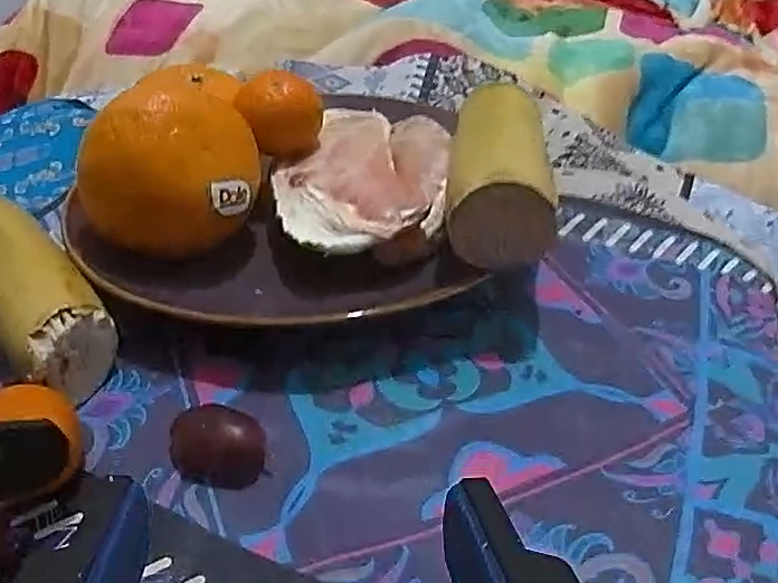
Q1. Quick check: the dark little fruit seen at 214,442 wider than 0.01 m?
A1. Yep

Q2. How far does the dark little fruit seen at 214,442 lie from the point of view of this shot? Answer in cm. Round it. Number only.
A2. 18

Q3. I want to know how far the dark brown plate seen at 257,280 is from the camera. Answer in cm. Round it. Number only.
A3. 25

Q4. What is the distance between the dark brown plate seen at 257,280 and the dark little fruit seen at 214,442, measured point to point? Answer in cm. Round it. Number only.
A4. 8

